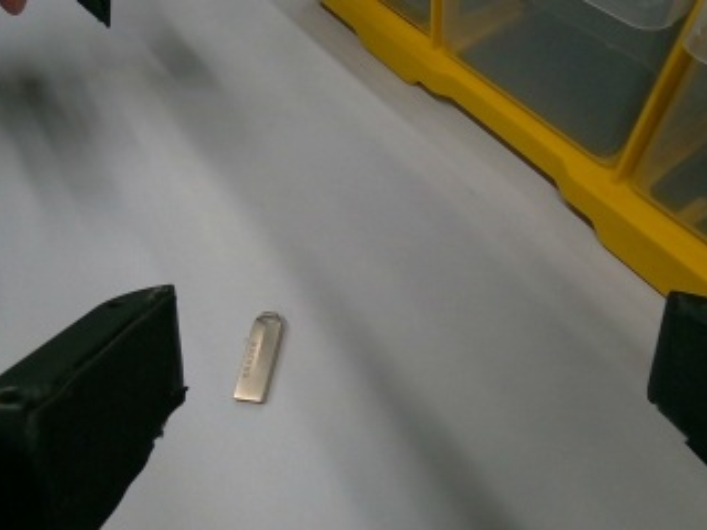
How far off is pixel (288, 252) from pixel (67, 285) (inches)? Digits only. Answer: 4.3
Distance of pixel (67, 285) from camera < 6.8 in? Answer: no
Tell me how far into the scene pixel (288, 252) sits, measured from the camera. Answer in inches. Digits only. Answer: 9.0
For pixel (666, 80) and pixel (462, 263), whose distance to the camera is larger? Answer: pixel (462, 263)
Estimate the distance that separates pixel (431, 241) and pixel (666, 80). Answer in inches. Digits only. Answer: 4.2
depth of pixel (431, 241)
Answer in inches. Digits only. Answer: 8.7
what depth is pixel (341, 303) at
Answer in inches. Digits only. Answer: 8.3
